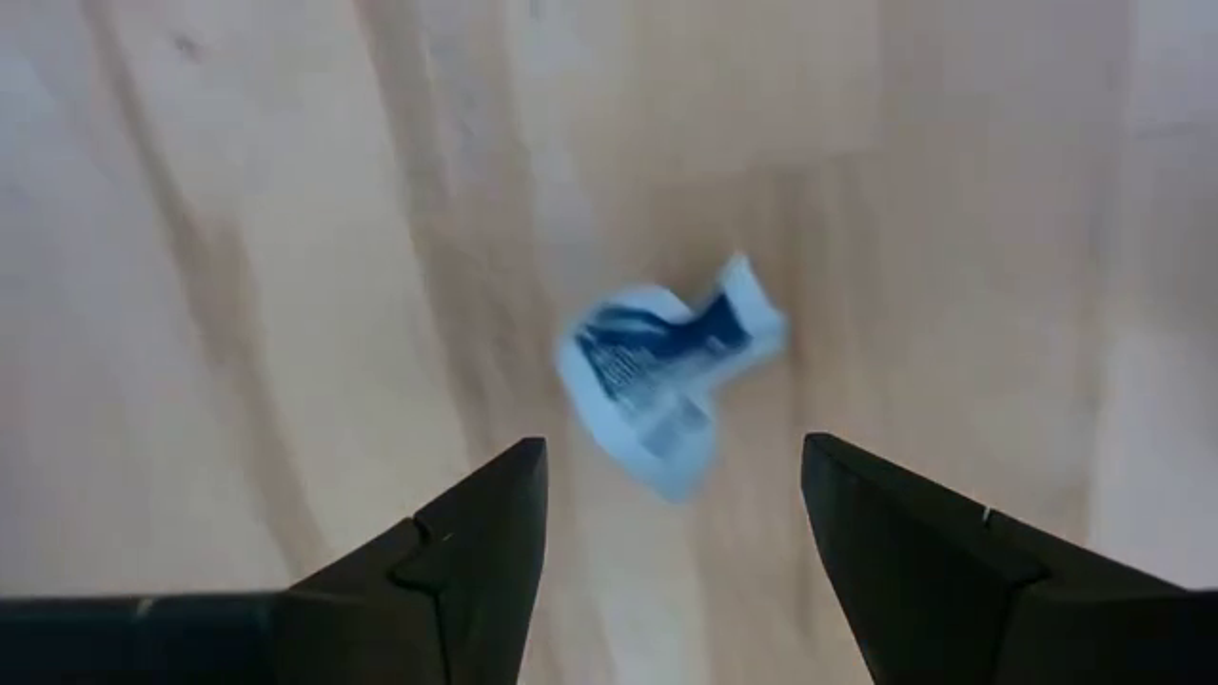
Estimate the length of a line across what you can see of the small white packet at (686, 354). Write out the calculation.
True size ≈ 4.5 cm
Opposite edges: (598, 443), (758, 283)
Apparent size = √((758 − 598)² + (443 − 283)²) = 226 px
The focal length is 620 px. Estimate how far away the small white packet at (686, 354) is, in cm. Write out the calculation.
Distance = focal length × true size ÷ apparent size = 620 × 4.5 ÷ 226 = 12.3 cm
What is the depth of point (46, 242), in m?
0.12
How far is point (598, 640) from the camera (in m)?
0.15
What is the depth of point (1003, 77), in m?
0.12
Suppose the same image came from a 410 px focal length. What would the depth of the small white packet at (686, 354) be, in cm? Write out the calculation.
Distance = focal length × true size ÷ apparent size = 410 × 4.5 ÷ 226 = 8.2 cm
